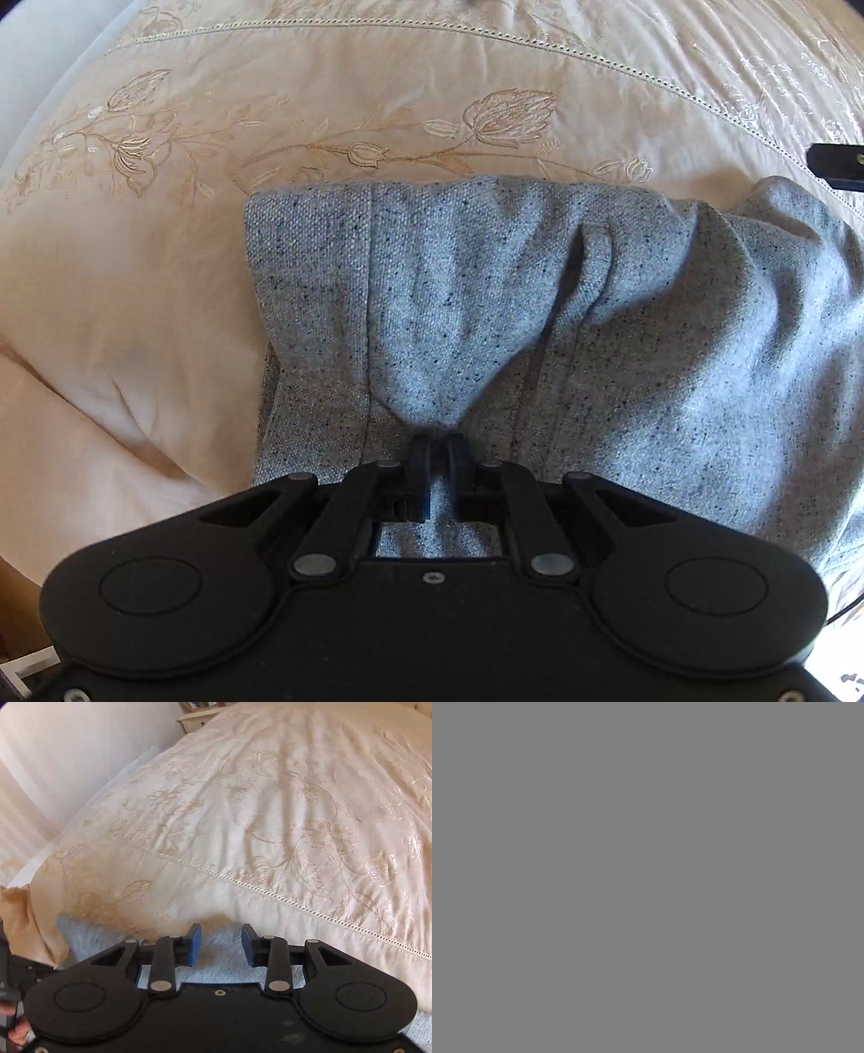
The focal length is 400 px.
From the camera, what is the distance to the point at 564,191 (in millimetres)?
132

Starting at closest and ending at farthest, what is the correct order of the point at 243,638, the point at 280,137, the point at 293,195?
the point at 243,638 < the point at 293,195 < the point at 280,137

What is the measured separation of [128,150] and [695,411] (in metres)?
0.333

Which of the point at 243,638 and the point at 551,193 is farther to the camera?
the point at 551,193

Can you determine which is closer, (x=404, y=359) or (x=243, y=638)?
(x=243, y=638)

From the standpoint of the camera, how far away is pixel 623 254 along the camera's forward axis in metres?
0.131

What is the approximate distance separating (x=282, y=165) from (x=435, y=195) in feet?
0.324

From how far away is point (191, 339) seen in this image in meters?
0.158

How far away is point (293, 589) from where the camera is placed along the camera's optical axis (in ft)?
0.177

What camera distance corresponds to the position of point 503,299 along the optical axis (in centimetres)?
13.8

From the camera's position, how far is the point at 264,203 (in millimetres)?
125

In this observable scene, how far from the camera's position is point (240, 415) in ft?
0.505

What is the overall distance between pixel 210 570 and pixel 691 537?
0.288ft

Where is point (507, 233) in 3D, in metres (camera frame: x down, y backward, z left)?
(-0.040, -0.130, -0.023)

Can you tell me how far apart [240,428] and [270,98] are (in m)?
0.182

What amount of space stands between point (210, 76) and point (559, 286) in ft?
0.848

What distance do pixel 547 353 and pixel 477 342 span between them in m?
0.027

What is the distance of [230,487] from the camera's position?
150 mm

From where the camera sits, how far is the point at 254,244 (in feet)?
0.423

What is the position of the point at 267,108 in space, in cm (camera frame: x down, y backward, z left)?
(-14.0, -18.4, 9.6)

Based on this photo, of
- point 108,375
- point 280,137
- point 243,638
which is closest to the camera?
point 243,638

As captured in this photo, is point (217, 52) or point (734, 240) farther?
point (217, 52)

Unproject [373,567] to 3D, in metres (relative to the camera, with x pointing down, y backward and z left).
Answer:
(0.036, -0.061, 0.011)
